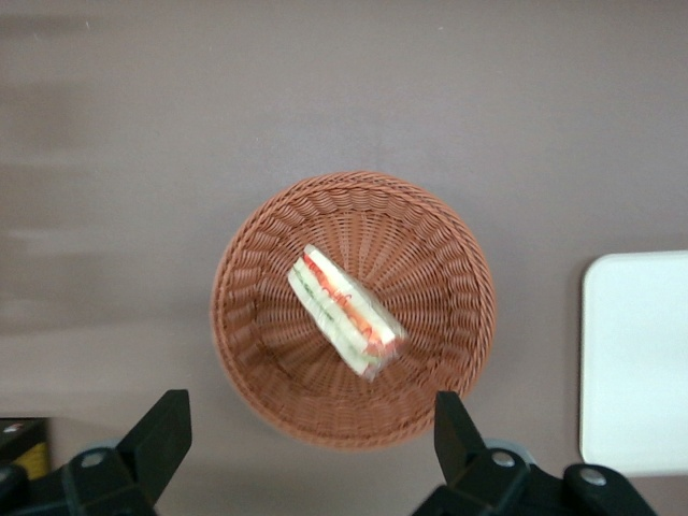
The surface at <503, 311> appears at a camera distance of 48.5 cm.
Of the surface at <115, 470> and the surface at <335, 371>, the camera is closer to the surface at <115, 470>.
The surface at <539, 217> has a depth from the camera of 47.5 cm.
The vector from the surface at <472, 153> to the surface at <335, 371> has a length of 29.2 cm.
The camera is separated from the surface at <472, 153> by 46.6 cm.
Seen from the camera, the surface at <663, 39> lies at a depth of 45.6 cm.
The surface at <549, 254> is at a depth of 47.9 cm.
